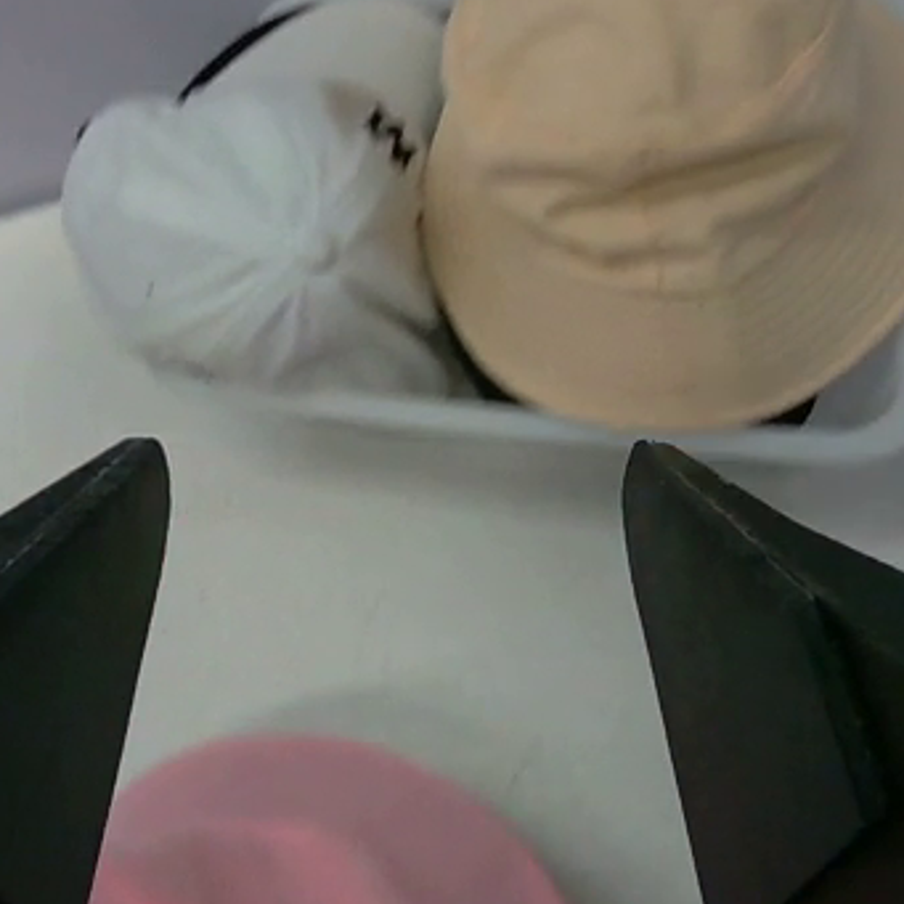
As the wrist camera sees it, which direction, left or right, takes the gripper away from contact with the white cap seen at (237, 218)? Right
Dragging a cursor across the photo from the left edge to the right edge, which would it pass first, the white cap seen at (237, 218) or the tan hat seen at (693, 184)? The white cap
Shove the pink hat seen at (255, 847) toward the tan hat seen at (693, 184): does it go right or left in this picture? Right
